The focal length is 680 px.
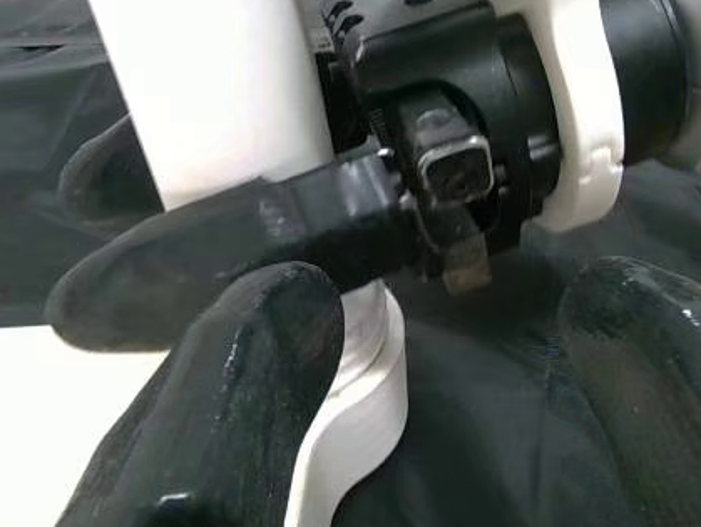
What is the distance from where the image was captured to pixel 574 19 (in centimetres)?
11.7

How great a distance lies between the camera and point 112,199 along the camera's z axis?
6.06 inches

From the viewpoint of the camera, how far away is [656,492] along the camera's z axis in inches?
2.77

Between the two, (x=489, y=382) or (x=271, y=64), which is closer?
(x=271, y=64)

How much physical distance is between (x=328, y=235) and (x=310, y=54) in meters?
0.039

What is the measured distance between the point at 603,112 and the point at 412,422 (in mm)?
111

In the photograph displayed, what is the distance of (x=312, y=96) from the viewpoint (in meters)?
0.131

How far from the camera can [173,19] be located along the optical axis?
0.393 feet

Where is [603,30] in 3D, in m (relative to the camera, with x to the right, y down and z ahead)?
(0.046, -0.043, 0.119)

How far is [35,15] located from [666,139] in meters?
0.517

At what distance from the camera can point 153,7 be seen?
0.392ft

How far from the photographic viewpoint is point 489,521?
168 millimetres

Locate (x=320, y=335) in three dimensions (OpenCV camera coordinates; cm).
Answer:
(-0.4, 1.0, 9.4)

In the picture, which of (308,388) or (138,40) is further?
(138,40)

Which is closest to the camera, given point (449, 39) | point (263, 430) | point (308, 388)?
point (263, 430)

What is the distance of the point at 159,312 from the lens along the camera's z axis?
0.405 feet

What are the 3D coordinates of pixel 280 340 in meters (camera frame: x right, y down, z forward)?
(-0.008, 0.009, 0.080)

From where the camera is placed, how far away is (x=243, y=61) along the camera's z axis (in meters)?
0.122

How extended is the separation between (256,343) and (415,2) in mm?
87

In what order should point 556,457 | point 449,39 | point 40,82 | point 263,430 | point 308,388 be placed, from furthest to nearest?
point 40,82, point 556,457, point 449,39, point 308,388, point 263,430

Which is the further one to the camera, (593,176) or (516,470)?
(516,470)
